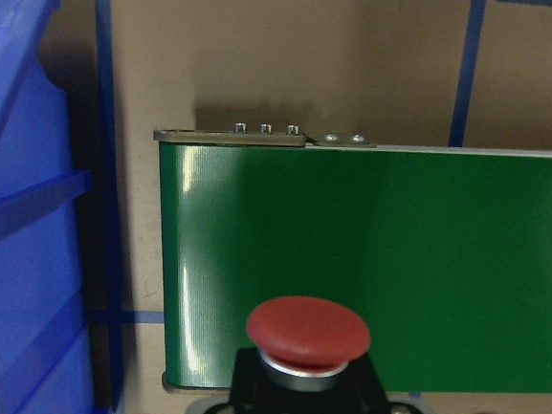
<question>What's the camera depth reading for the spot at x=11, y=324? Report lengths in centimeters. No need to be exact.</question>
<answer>The camera is separated from the spot at x=11, y=324 by 23 centimeters.</answer>
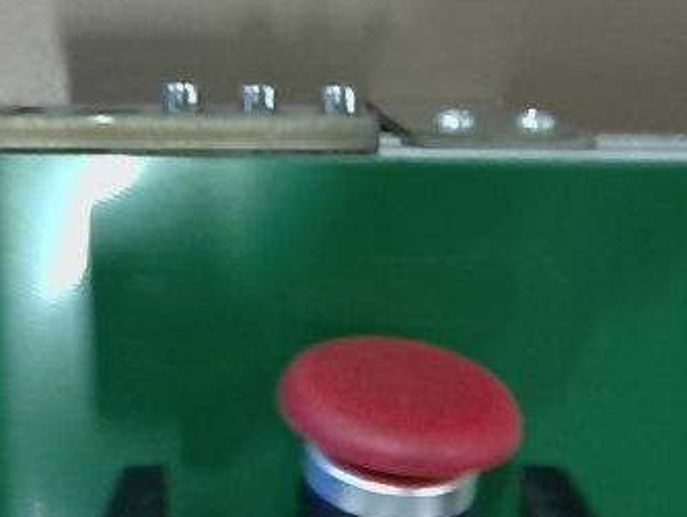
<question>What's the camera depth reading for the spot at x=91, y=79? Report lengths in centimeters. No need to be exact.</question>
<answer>The camera is separated from the spot at x=91, y=79 by 24 centimeters.</answer>
